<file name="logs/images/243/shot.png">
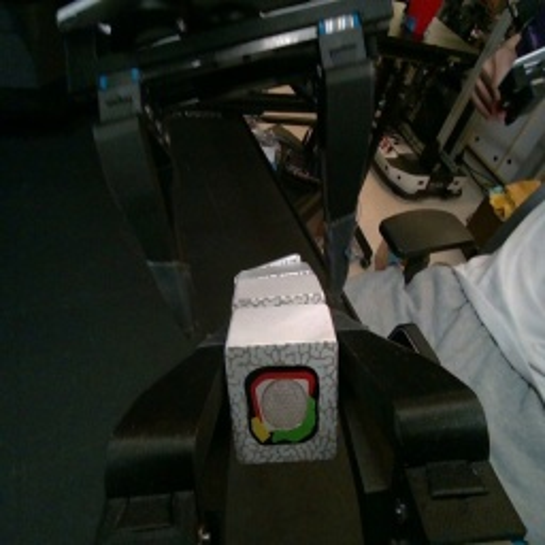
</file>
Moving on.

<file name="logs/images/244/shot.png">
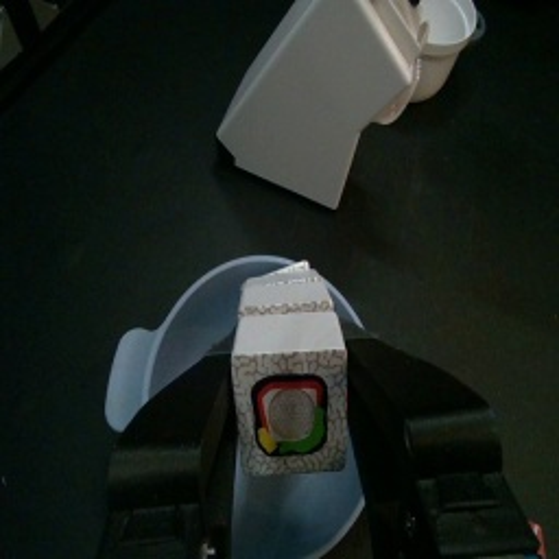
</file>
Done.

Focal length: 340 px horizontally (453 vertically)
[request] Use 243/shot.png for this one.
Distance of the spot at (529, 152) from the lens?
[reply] About 197.4 centimetres
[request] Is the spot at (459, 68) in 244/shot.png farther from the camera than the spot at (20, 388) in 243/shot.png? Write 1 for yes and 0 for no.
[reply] 1
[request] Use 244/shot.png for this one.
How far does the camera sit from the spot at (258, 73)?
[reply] About 25.4 centimetres
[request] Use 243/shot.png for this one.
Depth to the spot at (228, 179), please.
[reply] About 46.3 centimetres
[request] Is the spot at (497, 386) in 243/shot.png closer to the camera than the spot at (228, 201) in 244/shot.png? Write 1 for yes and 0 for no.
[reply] 0
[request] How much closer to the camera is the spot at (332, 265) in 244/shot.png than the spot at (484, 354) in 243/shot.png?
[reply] 12.8 centimetres
